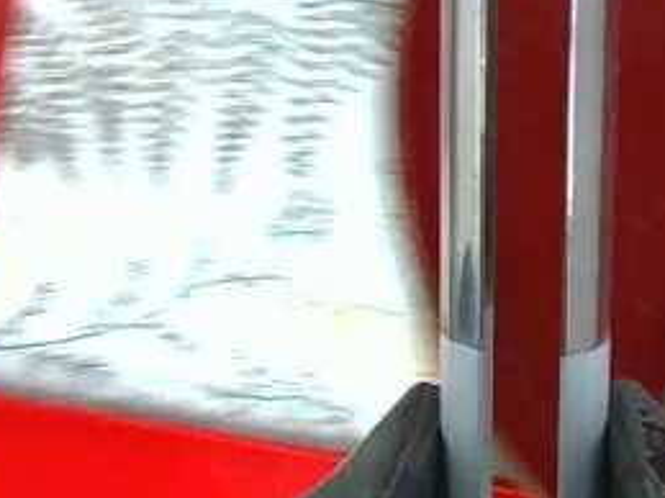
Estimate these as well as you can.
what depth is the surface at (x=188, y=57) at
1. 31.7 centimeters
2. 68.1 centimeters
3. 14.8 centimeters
1
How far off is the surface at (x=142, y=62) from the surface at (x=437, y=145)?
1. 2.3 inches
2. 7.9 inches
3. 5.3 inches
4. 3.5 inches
4
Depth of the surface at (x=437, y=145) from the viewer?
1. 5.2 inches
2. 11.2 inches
2
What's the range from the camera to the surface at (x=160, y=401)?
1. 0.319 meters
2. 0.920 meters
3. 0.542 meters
1
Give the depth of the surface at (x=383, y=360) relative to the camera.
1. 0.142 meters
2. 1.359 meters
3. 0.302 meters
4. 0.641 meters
3
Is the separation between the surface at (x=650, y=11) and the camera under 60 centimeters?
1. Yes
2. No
1
